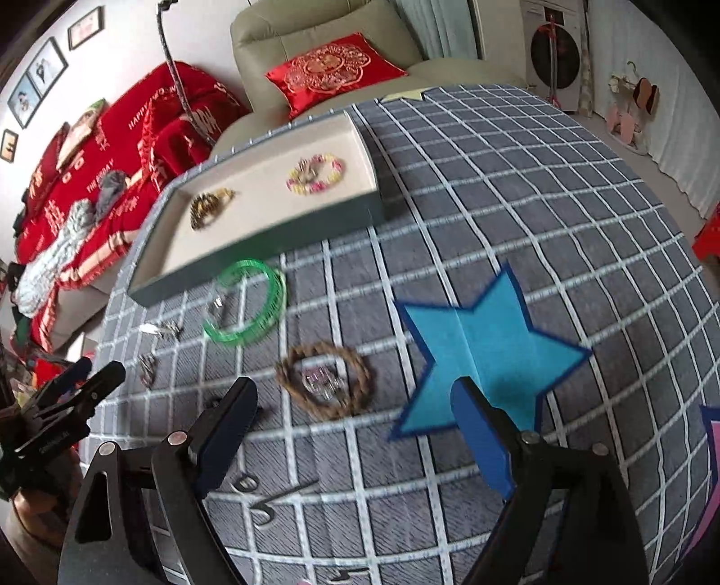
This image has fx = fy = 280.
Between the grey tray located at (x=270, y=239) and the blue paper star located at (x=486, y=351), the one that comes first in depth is the blue paper star.
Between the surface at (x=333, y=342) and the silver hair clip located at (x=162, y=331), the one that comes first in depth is the surface at (x=333, y=342).
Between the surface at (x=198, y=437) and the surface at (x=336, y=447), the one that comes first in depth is the surface at (x=198, y=437).
